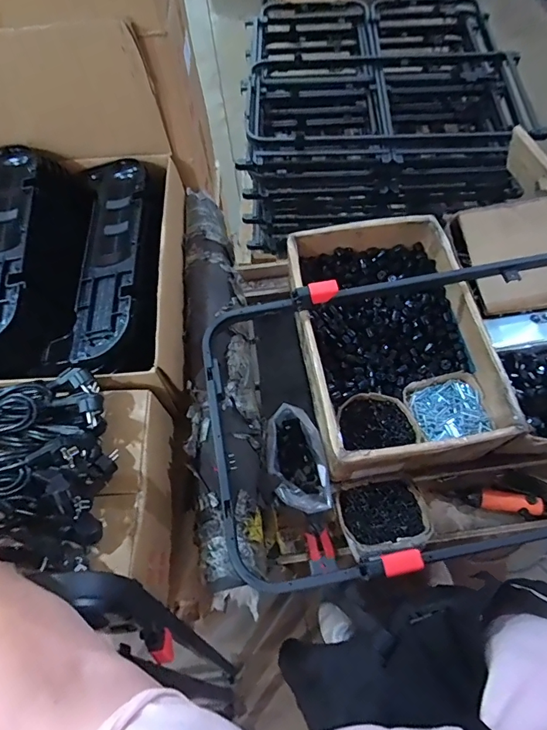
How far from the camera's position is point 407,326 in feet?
3.092

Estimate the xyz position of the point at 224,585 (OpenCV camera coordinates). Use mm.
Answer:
(-76, 337, 649)

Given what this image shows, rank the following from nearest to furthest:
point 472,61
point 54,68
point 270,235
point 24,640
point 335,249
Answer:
point 24,640, point 54,68, point 335,249, point 270,235, point 472,61

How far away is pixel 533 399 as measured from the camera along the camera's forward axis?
86.4 cm

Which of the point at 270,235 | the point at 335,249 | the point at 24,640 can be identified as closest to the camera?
the point at 24,640

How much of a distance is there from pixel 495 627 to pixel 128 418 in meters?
0.560

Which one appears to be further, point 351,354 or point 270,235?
point 270,235

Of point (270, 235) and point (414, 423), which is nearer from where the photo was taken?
point (414, 423)

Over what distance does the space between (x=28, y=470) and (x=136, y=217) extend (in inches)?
20.12

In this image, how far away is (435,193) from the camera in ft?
6.492

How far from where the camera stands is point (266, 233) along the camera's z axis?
1.855 metres

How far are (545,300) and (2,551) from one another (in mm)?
1095

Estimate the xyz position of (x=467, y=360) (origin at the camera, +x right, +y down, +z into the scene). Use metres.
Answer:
(0.407, -0.010, 0.894)

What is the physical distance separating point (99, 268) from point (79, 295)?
63mm

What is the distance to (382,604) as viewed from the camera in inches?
27.65

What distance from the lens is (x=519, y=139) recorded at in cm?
113.2

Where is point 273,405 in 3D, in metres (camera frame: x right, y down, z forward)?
(-0.001, 0.104, 1.082)

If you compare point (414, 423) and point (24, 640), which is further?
point (414, 423)

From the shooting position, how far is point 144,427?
27.19 inches

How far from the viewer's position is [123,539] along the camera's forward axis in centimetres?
61.9

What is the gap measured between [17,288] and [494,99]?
2.119m

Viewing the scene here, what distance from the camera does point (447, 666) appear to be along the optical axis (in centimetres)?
34.3

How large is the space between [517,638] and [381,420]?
0.545 metres
